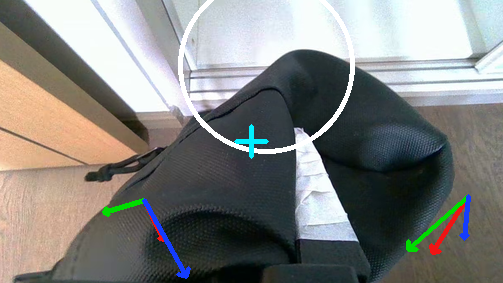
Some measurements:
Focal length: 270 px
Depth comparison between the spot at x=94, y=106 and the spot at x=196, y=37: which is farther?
That would be the spot at x=196, y=37.
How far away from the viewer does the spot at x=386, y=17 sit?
737 millimeters, roughly.
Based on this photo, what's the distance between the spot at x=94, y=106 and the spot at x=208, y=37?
381 millimeters
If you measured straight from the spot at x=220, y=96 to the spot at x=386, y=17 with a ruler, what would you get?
About 498 millimeters apart.
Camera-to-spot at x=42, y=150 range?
Close to 557 millimeters.
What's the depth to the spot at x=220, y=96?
674 millimeters.
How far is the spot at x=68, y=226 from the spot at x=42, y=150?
I'd say 204 millimeters.
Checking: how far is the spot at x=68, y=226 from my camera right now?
I'd say 642 millimeters.
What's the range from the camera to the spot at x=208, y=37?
That's 731 millimeters.
